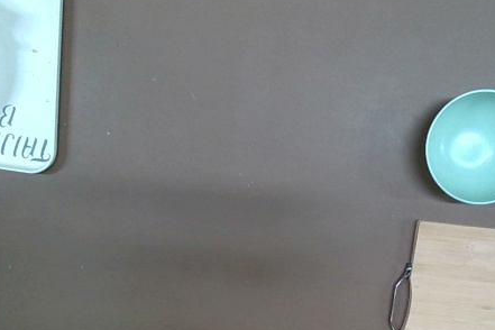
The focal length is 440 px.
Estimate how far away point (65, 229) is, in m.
0.60
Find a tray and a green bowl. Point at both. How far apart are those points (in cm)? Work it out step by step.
Tray: at (494, 323), depth ~ 58.2 cm
Green bowl: at (484, 138), depth ~ 54.7 cm
Offset across the image ~ 24.4 cm
Depth offset = 58.2 - 54.7 = 3.5 cm
Straight-line distance = sqrt(offset across the image**2 + depth offset**2) = sqrt(24.4**2 + 3.5**2) = 24.6 cm
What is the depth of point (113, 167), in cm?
58.2
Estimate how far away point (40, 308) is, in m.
0.62
